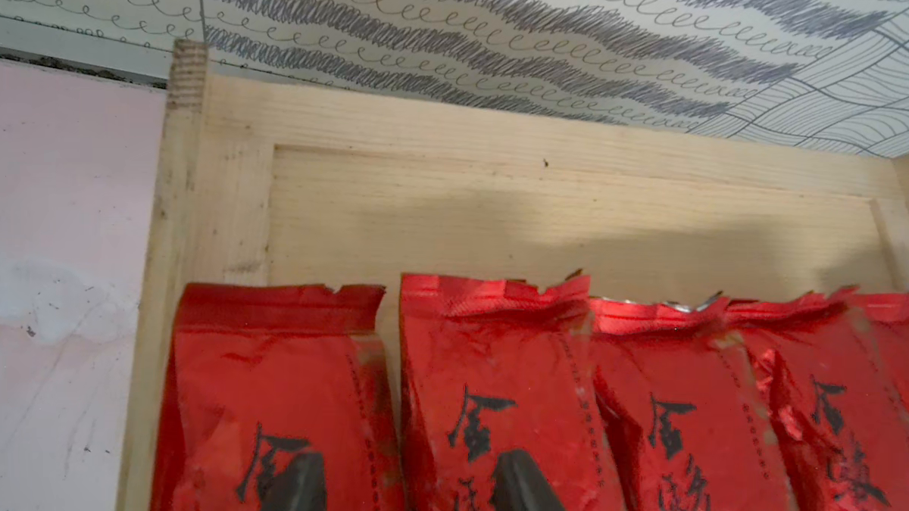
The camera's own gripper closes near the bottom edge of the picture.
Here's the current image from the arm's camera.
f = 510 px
what's the in-plane offset to the red tea bag seen at (245, 414) from the tool tip's line
(Unit: centimeters) Round it. 3 cm to the left and 0 cm up, roughly.
How much approach distance remains between the fingertips and the red tea bag seen at (245, 414)? (Unit: centimeters) Round it. The red tea bag seen at (245, 414): 1 cm.
